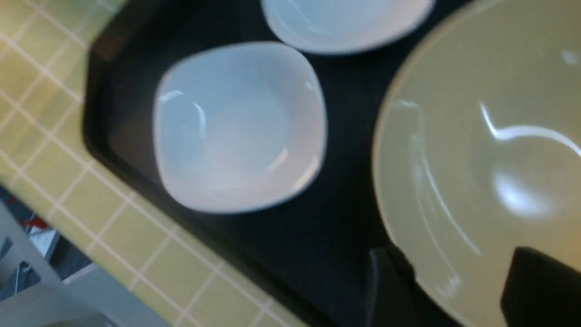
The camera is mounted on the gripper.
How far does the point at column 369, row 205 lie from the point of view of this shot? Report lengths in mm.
The point at column 369, row 205 sits about 307mm away.

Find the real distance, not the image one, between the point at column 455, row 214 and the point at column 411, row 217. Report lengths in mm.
approx 52mm

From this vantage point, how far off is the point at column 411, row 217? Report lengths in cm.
Looks like 25.4cm.

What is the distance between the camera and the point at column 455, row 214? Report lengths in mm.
I'd estimate 288mm.

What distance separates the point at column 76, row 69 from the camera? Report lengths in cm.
36.6cm or so.

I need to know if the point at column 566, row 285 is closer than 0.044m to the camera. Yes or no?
No

